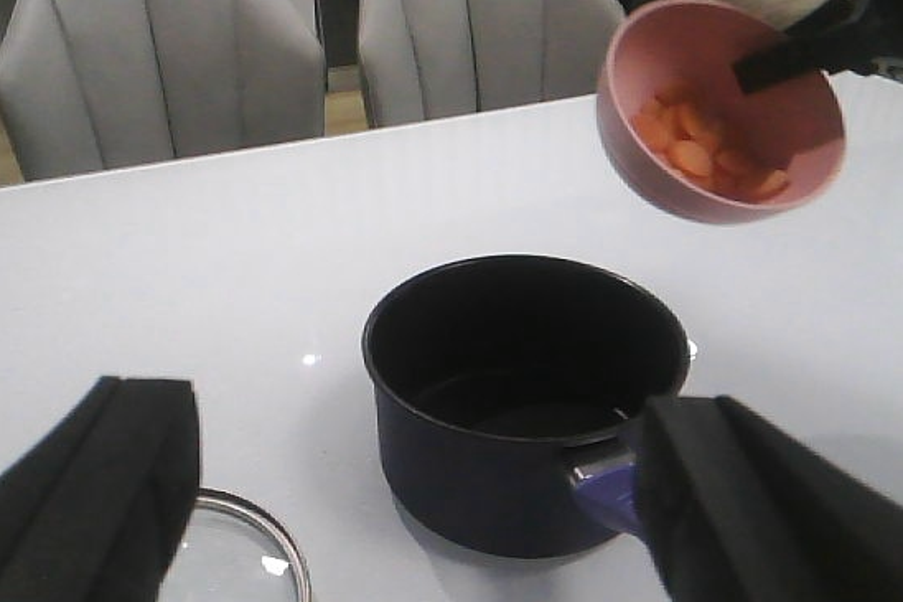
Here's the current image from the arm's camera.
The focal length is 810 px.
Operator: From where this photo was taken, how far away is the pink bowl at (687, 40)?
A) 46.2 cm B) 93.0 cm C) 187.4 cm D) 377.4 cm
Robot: A) 46.2 cm
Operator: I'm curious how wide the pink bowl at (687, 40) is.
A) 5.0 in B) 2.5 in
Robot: A) 5.0 in
